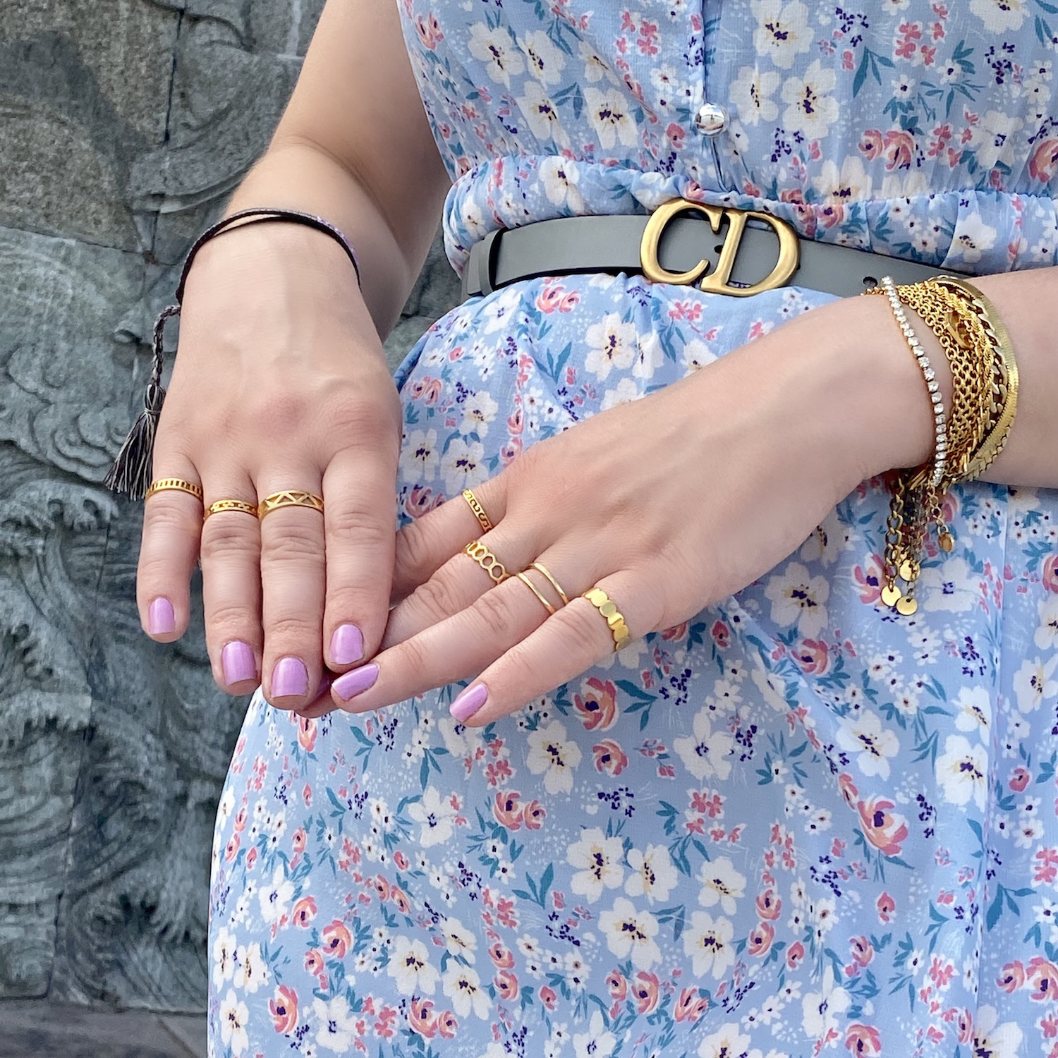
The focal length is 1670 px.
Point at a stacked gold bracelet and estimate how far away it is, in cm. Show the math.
Location: (954, 427)
Opposite edges: (910, 611), (970, 285)
Size in pixels = sqrt((970 - 910)**2 + (611 - 285)**2) = 331 px
True size ~ 8.9 cm
Depth = focal length * true size / size in pixels = 1670 * 8.9 / 331 = 44.9 cm
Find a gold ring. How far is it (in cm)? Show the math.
Location: (289, 501)
Opposite edges: (257, 505), (323, 499)
Size in pixels = sqrt((323 - 257)**2 + (505 - 499)**2) = 66 px
True size ~ 1.8 cm
Depth = focal length * true size / size in pixels = 1670 * 1.8 / 66 = 45.5 cm
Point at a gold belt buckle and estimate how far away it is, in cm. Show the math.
Location: (726, 252)
Opposite edges: (641, 241), (800, 256)
Size in pixels = sqrt((800 - 641)**2 + (256 - 241)**2) = 160 px
True size ~ 4.7 cm
Depth = focal length * true size / size in pixels = 1670 * 4.7 / 160 = 49.1 cm
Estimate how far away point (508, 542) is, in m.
0.44
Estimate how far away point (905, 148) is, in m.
0.47
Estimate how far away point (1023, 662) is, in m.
0.45
